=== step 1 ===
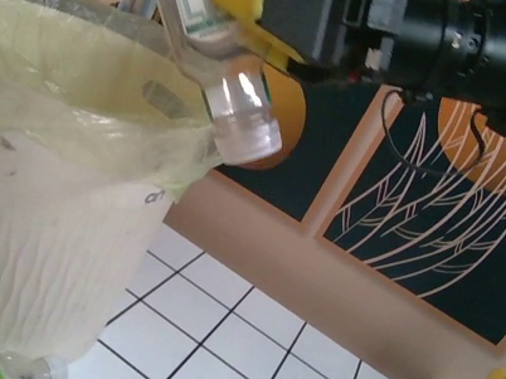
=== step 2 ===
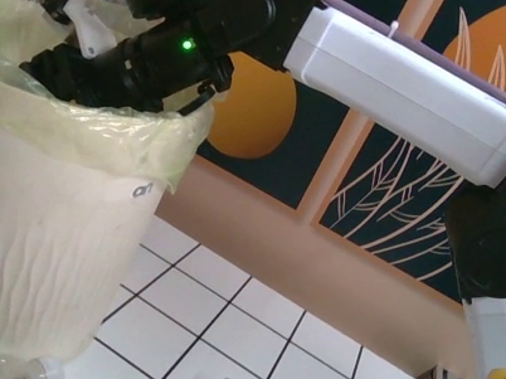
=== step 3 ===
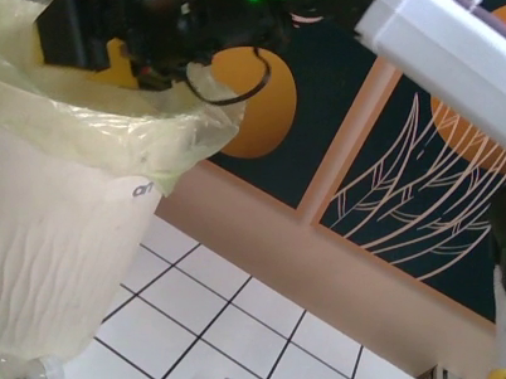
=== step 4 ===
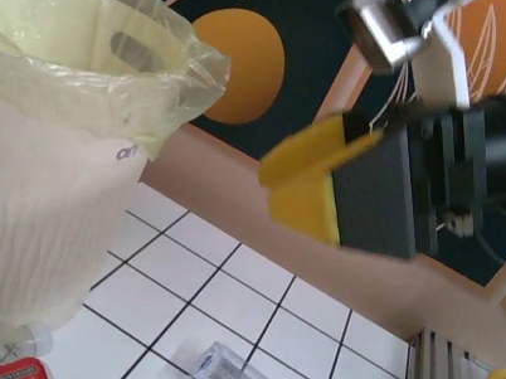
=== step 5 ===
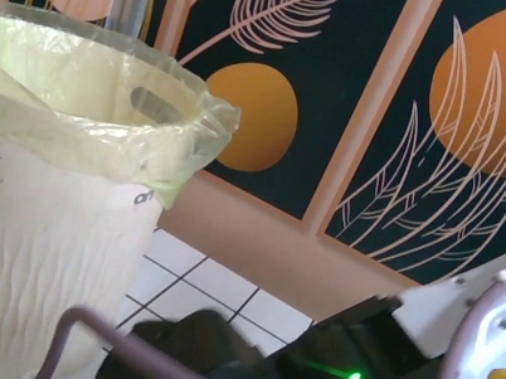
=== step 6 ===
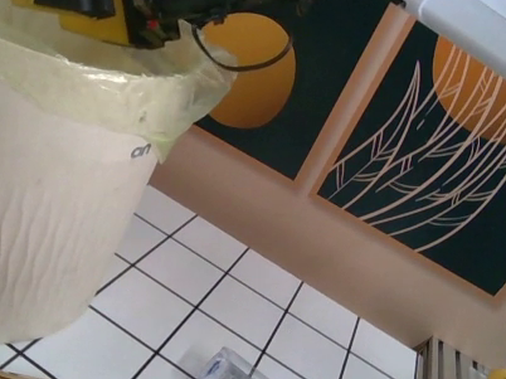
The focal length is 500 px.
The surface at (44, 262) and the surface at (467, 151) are fifty-eight centimetres apart.
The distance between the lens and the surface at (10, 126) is thirty-three centimetres.
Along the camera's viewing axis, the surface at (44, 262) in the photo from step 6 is forty-one centimetres out.
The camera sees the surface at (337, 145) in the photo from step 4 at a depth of thirty-one centimetres.
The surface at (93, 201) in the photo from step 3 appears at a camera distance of thirty-eight centimetres.
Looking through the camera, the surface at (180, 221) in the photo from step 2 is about eighty-nine centimetres away.
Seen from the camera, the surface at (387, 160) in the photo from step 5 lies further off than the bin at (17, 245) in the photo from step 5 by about thirty-seven centimetres.
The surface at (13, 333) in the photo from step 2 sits forty-three centimetres from the camera.
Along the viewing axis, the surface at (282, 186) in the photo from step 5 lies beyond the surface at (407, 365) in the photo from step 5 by fifty-eight centimetres.
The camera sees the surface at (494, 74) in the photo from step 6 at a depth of sixty-eight centimetres.
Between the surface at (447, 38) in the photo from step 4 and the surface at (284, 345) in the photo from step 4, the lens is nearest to the surface at (447, 38) in the photo from step 4.
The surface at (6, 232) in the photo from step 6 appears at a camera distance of thirty-eight centimetres.
